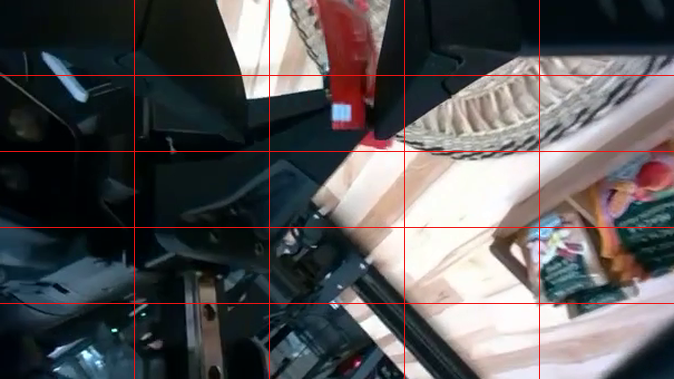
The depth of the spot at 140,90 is 0.073 metres.
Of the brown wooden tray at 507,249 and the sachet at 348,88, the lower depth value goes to the sachet.
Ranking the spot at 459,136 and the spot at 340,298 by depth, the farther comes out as the spot at 340,298.
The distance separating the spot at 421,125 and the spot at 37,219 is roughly 0.331 metres.
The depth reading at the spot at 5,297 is 0.155 metres.
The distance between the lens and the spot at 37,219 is 0.118 metres.
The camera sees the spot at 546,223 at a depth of 0.303 metres.
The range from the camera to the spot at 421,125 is 0.379 metres.
